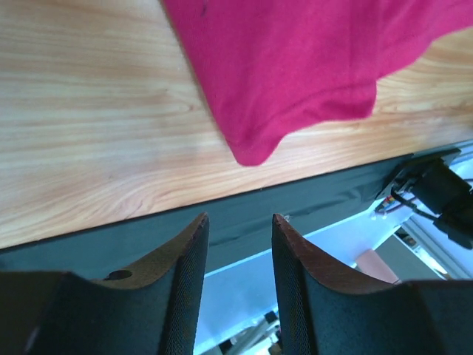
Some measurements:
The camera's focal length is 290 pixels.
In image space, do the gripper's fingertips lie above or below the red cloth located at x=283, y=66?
below
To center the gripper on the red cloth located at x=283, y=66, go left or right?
right
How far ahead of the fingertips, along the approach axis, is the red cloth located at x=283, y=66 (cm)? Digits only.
5.8
